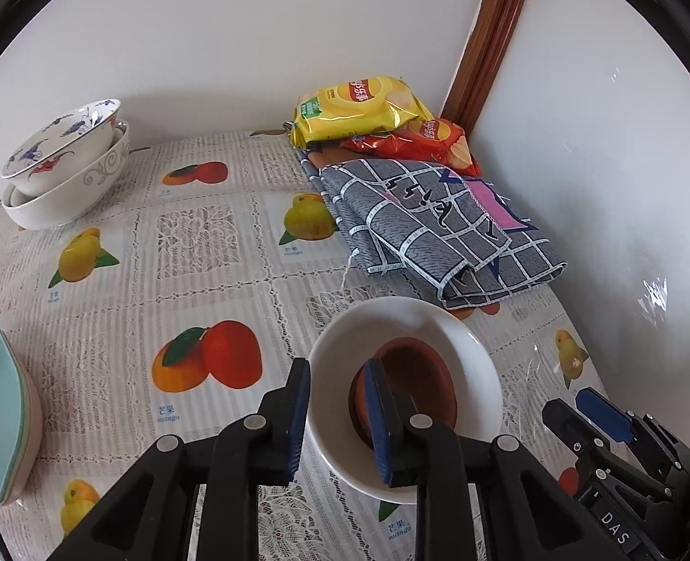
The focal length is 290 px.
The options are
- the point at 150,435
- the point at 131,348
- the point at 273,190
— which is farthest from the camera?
the point at 273,190

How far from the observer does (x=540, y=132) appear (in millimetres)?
384

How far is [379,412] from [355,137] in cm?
38.0

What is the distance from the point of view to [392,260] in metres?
0.252

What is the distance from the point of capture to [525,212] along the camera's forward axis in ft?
1.522

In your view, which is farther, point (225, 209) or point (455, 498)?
point (225, 209)

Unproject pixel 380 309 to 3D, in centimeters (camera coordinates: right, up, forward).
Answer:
(2.2, -1.8, 17.6)

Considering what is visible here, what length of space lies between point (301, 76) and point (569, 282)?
0.569m

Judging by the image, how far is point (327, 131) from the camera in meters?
0.338

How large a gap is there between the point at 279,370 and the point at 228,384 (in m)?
0.037

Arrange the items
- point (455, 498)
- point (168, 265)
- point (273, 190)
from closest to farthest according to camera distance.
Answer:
point (455, 498), point (168, 265), point (273, 190)

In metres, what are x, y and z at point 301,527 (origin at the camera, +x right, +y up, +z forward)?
(-0.026, -0.152, 0.129)

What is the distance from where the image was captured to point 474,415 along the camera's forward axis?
6.20 inches

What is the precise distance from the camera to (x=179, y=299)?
0.675ft

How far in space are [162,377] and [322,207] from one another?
224mm

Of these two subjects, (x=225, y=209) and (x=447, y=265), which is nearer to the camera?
(x=447, y=265)

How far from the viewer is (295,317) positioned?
0.727ft

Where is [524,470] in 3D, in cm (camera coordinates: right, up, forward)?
(4.7, -4.8, 5.2)

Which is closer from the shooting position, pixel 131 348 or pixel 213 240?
pixel 131 348

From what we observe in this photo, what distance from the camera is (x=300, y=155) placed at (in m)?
0.363

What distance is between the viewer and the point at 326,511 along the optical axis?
14.0 cm

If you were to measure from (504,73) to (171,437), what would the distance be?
0.672m

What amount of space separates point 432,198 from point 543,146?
313mm
